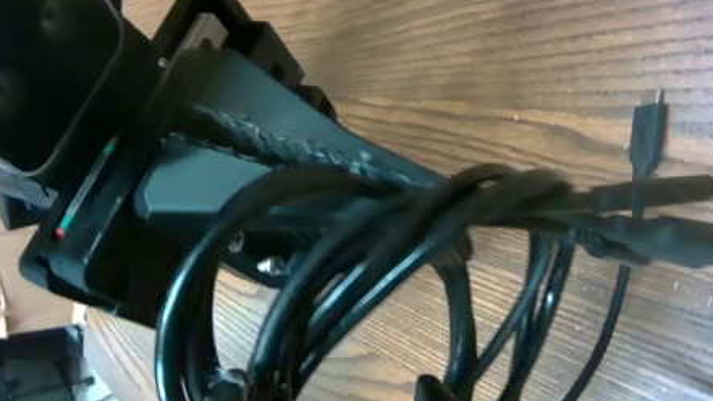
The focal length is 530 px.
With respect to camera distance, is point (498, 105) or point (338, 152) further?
point (498, 105)

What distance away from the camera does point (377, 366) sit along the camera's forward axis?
1.115 feet

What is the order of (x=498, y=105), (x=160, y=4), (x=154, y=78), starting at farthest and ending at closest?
1. (x=160, y=4)
2. (x=498, y=105)
3. (x=154, y=78)

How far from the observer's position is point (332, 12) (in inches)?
14.42

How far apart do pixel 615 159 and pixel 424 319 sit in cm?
14.0

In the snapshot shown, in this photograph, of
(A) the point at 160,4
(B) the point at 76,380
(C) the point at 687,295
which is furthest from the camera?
(B) the point at 76,380

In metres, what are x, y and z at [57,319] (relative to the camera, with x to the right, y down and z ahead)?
(-0.450, 0.179, 0.771)

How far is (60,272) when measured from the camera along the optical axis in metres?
0.13

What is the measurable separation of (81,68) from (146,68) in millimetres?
32

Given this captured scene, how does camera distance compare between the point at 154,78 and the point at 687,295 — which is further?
the point at 687,295

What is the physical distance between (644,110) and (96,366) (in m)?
0.79

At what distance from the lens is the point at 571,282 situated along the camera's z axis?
0.813ft

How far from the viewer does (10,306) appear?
71.8cm

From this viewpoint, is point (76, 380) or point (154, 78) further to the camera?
point (76, 380)

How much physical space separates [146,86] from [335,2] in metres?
0.25

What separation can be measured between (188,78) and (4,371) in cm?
384.4

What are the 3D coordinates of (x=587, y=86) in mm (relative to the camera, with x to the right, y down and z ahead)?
(105, -52, 241)

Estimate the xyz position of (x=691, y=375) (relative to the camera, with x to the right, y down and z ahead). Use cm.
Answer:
(13.5, 7.1, 21.3)

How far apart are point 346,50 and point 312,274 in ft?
0.92

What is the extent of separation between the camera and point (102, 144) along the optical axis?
14.1 centimetres

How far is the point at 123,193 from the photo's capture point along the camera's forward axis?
0.13 metres

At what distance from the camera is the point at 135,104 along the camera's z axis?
0.14 meters

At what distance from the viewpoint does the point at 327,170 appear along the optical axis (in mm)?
121
